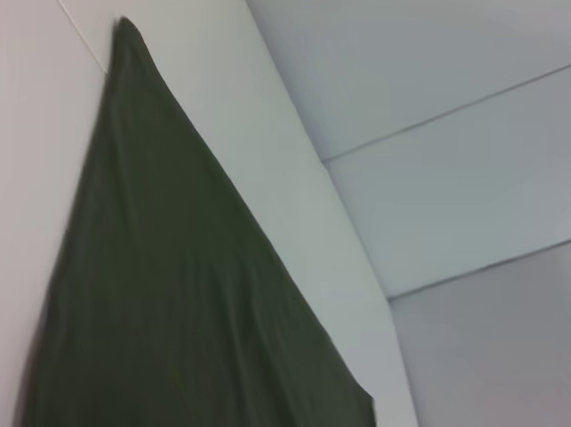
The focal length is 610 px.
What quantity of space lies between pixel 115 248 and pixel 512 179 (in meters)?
0.97

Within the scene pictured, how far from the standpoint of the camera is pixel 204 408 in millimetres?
326

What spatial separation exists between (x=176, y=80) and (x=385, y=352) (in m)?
0.67

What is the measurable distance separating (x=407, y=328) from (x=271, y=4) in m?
0.67

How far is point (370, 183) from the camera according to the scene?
1.13 m

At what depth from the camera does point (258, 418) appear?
1.286 ft

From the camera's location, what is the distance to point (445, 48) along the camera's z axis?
3.267ft

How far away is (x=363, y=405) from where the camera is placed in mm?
686

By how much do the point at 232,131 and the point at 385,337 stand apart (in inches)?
23.56

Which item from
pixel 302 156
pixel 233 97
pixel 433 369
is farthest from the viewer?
pixel 433 369

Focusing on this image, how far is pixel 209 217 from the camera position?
0.44 metres

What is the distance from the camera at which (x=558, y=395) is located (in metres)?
0.99

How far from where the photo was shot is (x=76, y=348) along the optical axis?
0.24 metres

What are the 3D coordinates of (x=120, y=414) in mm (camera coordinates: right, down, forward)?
(-68, 83, 252)

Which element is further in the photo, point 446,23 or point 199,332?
point 446,23

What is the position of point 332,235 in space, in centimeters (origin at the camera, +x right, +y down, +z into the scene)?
(7.1, 3.4, 92.7)

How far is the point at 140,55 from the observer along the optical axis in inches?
16.83

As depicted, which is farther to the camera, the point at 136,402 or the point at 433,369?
the point at 433,369

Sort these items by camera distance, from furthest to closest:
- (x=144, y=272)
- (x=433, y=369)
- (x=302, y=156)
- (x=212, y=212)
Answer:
(x=433, y=369) > (x=302, y=156) > (x=212, y=212) > (x=144, y=272)

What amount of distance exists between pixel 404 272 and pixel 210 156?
82.5cm

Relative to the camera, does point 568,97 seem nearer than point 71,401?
No

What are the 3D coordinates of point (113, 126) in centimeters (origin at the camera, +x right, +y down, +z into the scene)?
(-9.7, -4.9, 34.7)

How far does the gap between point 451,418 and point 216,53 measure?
74.7cm
